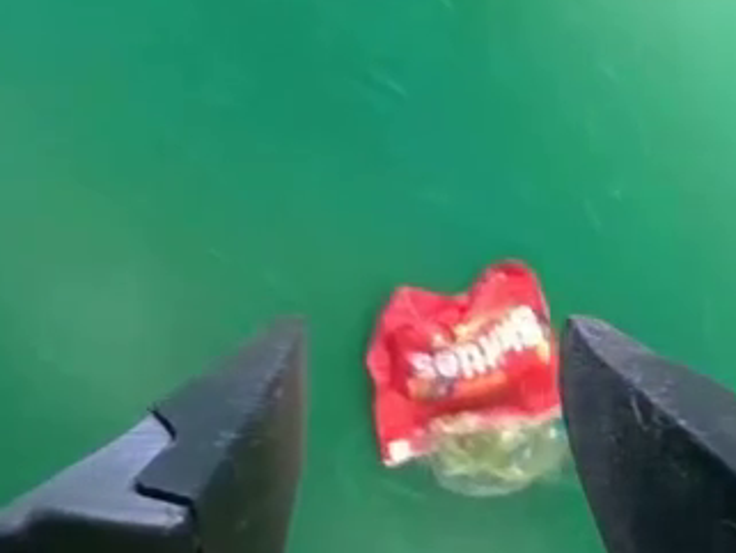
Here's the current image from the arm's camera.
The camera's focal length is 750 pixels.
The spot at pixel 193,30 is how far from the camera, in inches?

12.8 inches

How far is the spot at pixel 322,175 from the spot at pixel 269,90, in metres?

0.045 metres

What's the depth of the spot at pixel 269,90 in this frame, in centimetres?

32.5 centimetres

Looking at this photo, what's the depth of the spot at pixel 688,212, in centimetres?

33.7 centimetres

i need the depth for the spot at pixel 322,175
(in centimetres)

32.2 centimetres

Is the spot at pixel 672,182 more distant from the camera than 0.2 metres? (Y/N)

Y

